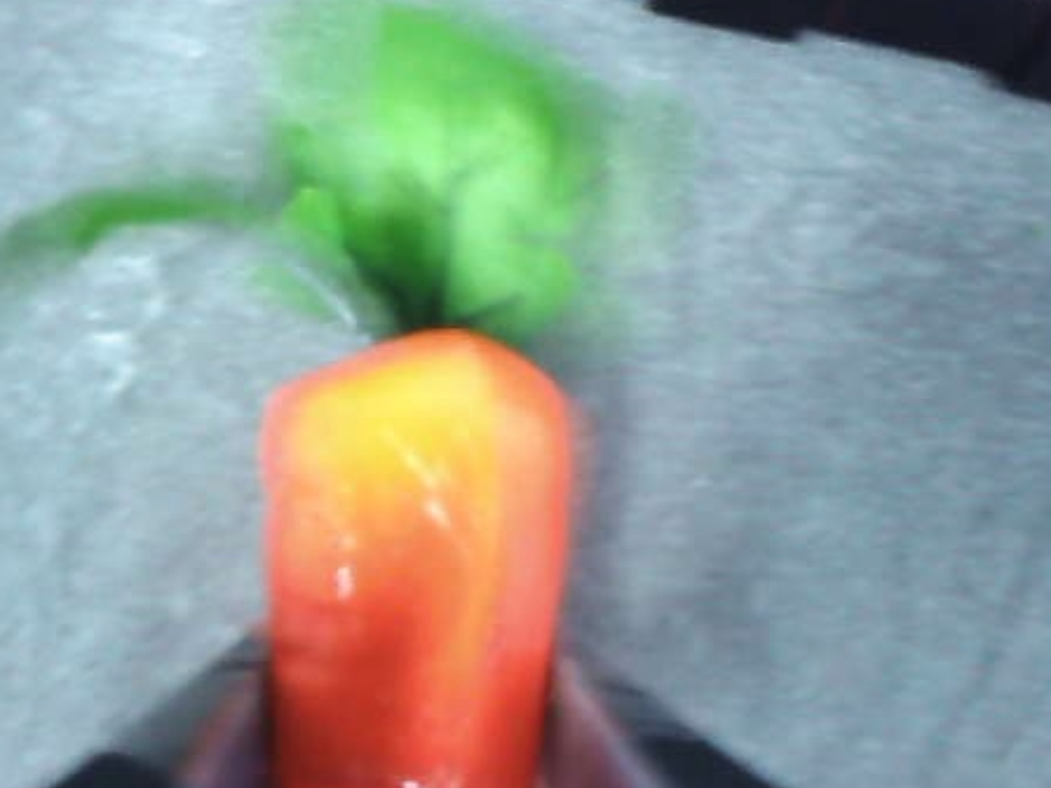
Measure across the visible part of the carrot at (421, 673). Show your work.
Actual size ≈ 3.3 cm
Edges: (268, 673), (552, 673)
Size in pixels = 552 - 268 = 284 px
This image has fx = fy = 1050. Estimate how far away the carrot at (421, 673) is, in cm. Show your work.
Depth = focal length * actual size / size in pixels = 1050 * 3.3 / 284 = 12.2 cm
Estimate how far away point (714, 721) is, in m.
0.145
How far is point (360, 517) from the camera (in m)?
0.115
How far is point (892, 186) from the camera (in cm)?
16.0
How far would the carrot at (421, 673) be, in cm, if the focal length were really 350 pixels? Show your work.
Depth = focal length * actual size / size in pixels = 350 * 3.3 / 284 = 4.1 cm
